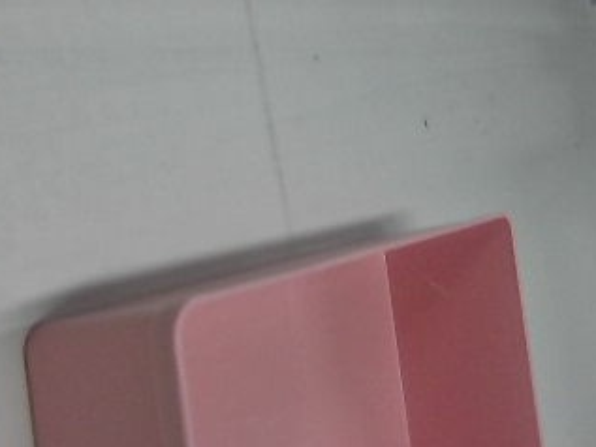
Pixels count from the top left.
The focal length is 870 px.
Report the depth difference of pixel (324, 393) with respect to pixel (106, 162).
Roughly 126 millimeters farther from the camera.
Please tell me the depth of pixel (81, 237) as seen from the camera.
Its depth is about 429 millimeters.
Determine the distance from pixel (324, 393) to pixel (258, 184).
Around 143 millimeters.
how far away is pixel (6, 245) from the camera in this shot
Somewhere near 396 millimeters.
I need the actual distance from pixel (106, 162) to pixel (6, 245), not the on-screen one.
Somewhere around 71 millimeters.
